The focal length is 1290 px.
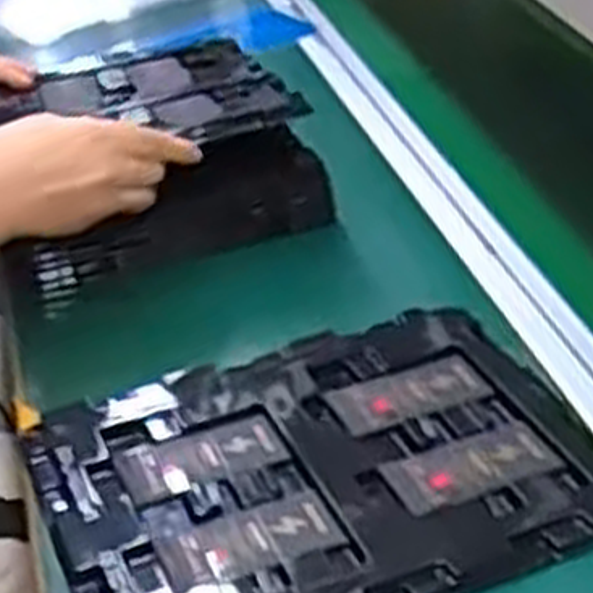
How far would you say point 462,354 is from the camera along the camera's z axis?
2.467ft

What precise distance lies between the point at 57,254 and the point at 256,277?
13.9cm

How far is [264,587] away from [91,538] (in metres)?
0.093

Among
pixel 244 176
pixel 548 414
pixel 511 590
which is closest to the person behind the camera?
pixel 511 590

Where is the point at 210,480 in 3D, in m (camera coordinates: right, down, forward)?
(-0.044, 0.095, 0.667)

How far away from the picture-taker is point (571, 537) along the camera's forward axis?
615mm

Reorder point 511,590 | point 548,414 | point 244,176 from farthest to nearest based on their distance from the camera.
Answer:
point 244,176
point 548,414
point 511,590

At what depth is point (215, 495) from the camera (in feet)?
2.163

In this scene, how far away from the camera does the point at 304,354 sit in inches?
29.92

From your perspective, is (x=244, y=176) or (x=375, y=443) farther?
(x=244, y=176)

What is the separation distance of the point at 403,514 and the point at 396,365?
134 mm

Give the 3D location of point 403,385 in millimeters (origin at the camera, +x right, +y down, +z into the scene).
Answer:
(61, 51, 732)

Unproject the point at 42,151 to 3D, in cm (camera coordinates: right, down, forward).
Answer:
(-15.4, -8.8, 79.2)

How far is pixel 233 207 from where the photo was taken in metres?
0.890

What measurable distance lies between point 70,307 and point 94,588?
0.306 meters

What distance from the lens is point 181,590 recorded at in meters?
0.610

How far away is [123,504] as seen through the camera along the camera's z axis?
652 millimetres

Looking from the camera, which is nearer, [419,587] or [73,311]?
[419,587]

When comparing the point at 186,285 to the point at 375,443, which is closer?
the point at 375,443

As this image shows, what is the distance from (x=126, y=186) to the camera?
0.816 m

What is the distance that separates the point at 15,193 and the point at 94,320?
13.5cm

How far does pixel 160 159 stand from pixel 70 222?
0.232 ft

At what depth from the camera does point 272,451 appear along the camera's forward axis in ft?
2.261
